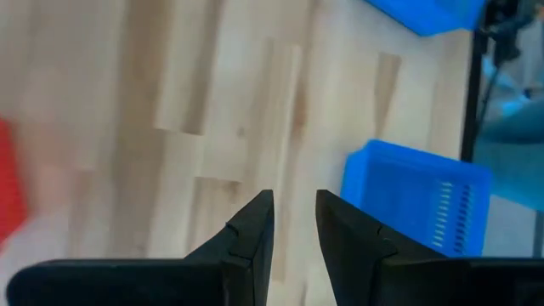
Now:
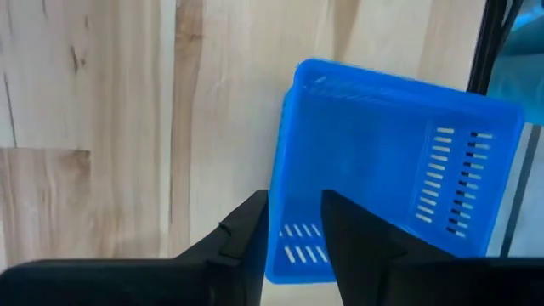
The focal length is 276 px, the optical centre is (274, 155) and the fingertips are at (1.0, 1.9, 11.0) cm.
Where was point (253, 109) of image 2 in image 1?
[329, 165]
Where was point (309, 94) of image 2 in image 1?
[370, 161]
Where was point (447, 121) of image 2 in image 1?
[448, 179]
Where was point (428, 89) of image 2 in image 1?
[438, 159]
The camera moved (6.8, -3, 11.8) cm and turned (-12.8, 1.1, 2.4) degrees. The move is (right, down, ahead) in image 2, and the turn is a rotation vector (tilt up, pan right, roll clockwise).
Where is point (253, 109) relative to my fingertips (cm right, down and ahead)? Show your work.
Same point in image 1: (329, 165)
Lens distortion: small
Without the rotation = (329, 165) rotated by (12.8, -1.1, -2.4) degrees = (323, 101)
Disparity in x = 323 - 253 = 70 px
Pixels from centre = 323 - 274 = 49 px
Depth = (focal length * move right - pixels from centre * move ahead) / disparity = (276 * 6.8 - 49 * 11.8) / 70 = (1876.8 - 578.2) / 70 = 1298.6 / 70 = 18.6 cm
Right of the camera = (x - centre x) * depth / focal length = (253 - 274) * 18.6 / 276 = -1.4 cm
Down from the camera = (y - centre y) * depth / focal length = (109 - 155) * 18.6 / 276 = -3.1 cm
Offset = (right, down, depth) - fingertips = (-1.4, -3.1, 18.6) - (1.0, 1.9, 11.0) = (-2.4, -5.0, 7.6) cm
Is that point where the fingertips would close? no
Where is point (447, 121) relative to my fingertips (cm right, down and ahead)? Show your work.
Same point in image 1: (448, 179)
Lens distortion: small, but the shift is too small to rely on once the turn is undone
Depth: about 19.7 cm
Right of the camera: about 12.5 cm
Down from the camera: about -2.5 cm
Offset = (right, down, depth) - fingertips = (12.5, -2.5, 19.7) - (1.0, 1.9, 11.0) = (11.5, -4.4, 8.7) cm
Is that point where the fingertips would close? no
